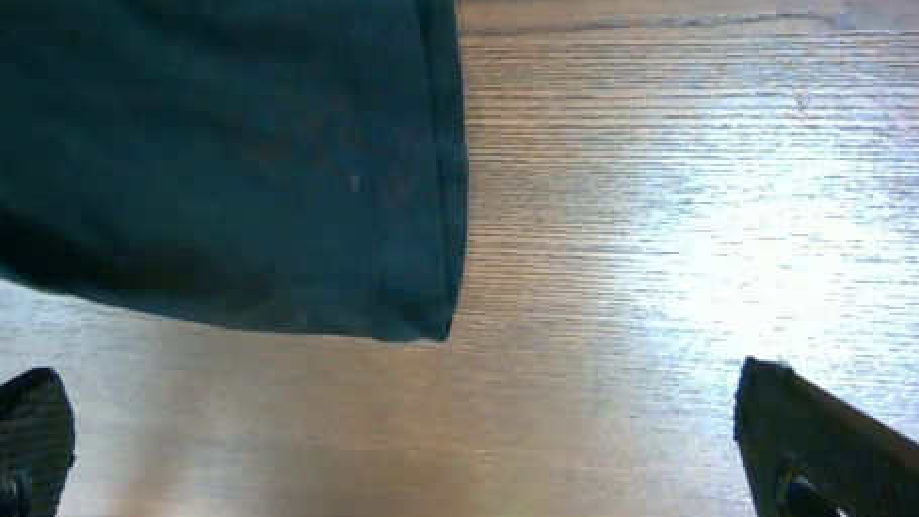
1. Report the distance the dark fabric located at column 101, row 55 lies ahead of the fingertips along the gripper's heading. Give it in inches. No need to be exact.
5in
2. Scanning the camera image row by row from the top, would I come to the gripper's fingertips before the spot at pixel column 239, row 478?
yes
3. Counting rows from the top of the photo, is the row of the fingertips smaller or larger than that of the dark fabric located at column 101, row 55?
larger
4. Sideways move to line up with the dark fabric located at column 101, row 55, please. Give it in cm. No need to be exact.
left: 9cm
